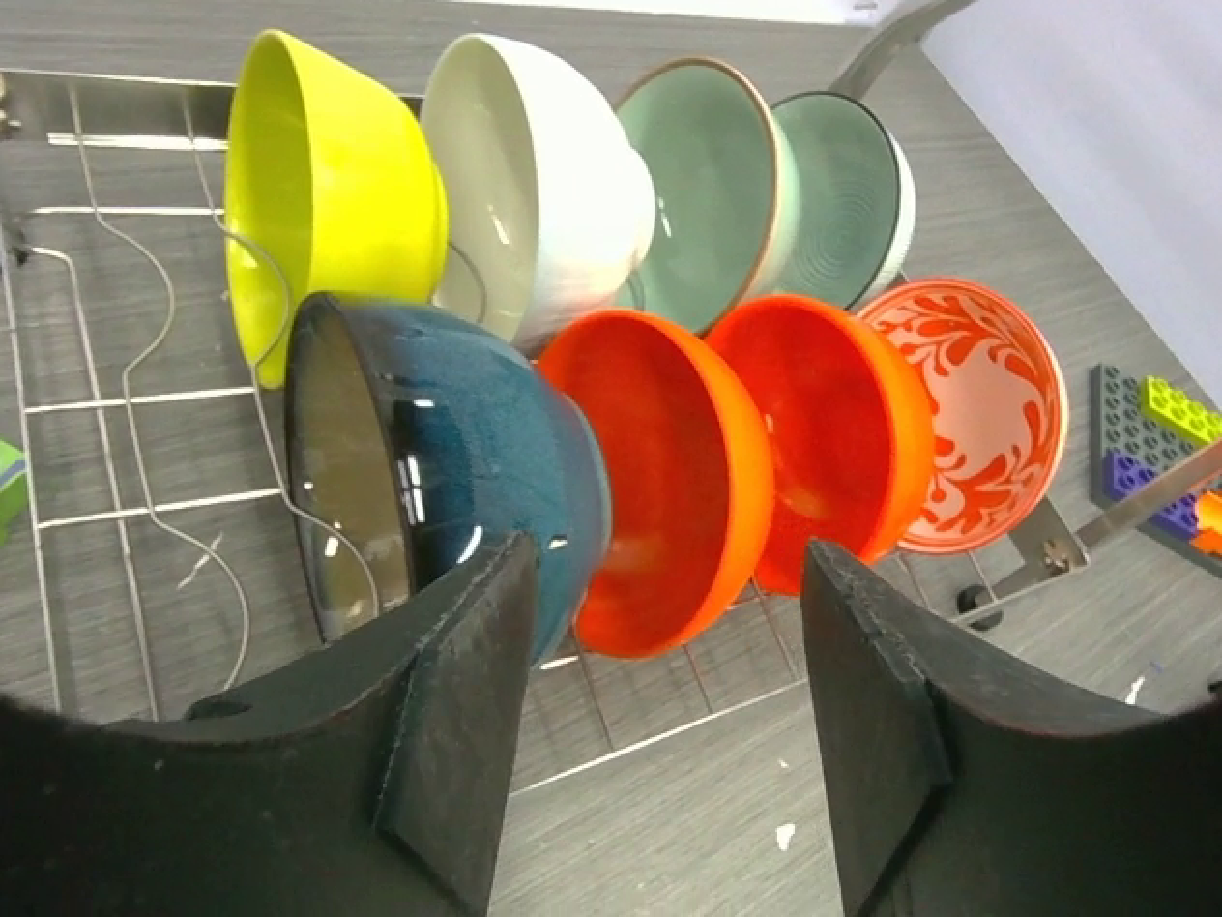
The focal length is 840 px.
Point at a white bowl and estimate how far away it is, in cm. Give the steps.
Location: (552, 206)
Edges: (528, 44), (550, 335)
Size in the image = √((550 - 528)² + (335 - 44)²) = 292 px
Real size ≈ 9.7 cm
Depth = focal length · real size / size in the image = 840 · 9.7 / 292 = 27.9 cm
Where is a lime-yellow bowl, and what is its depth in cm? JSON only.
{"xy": [335, 196], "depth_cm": 23.6}
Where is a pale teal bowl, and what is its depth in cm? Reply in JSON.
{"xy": [695, 115], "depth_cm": 37.3}
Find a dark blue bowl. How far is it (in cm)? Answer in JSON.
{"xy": [443, 453], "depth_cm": 18.1}
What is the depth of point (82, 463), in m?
0.296
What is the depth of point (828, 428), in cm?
32.8
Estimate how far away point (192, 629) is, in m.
0.282
